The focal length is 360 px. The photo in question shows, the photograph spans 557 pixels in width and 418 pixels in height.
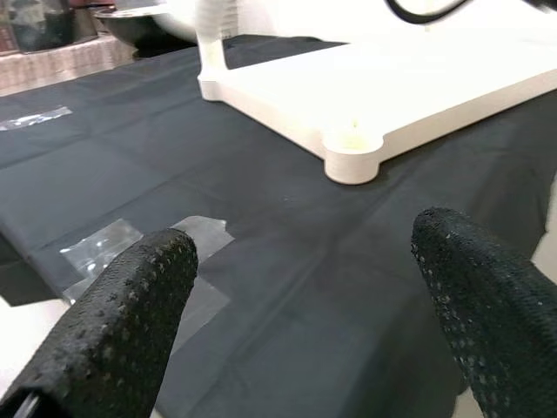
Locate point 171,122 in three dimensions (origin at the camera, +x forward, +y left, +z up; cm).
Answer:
(45.4, 14.0, 10.4)

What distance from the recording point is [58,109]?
0.521 meters

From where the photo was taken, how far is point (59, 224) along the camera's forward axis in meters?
0.288

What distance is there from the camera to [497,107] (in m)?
0.420

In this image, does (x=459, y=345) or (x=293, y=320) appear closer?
(x=459, y=345)

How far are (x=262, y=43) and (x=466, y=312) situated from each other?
903 millimetres

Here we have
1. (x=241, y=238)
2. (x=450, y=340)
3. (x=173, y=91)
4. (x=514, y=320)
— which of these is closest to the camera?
(x=514, y=320)

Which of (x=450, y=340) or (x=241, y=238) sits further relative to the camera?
(x=241, y=238)

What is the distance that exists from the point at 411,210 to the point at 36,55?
48.40 inches

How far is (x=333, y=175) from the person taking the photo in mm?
313

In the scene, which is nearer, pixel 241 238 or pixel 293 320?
pixel 293 320

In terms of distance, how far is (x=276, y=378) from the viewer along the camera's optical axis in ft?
0.560

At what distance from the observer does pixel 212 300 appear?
21.3 centimetres

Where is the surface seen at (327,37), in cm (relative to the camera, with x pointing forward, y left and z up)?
(93.0, -12.1, 43.4)

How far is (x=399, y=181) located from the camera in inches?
12.21

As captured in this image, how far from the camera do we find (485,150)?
35.3 centimetres

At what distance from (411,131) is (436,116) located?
0.041 metres

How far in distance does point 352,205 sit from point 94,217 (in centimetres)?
21.3

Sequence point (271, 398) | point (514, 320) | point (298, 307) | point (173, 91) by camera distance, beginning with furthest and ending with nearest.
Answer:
point (173, 91) > point (298, 307) > point (271, 398) > point (514, 320)

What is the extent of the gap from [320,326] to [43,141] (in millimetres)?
416

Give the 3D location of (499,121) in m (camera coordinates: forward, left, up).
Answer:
(0.408, -0.251, 0.095)

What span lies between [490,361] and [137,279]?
0.232 ft

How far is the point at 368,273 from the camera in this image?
224 mm
